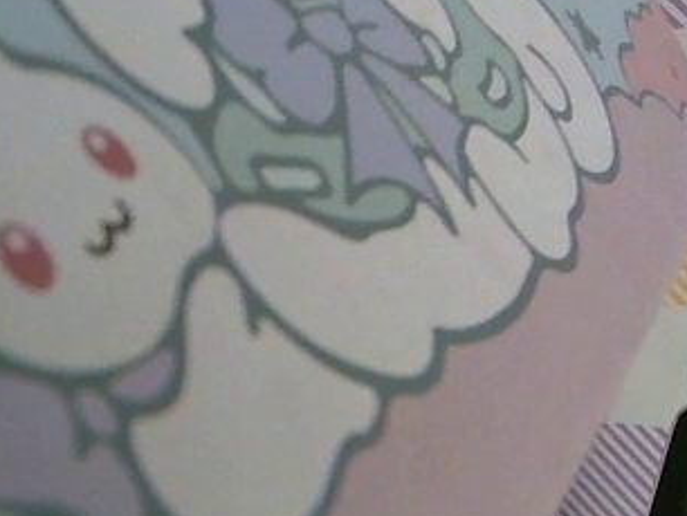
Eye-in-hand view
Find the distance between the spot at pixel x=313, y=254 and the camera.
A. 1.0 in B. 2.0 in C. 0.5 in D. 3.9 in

B

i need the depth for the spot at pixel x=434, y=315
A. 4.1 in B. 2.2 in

B

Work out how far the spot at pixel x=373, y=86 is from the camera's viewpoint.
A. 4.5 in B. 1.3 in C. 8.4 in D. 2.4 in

D

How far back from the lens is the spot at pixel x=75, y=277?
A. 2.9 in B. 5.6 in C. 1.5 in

C

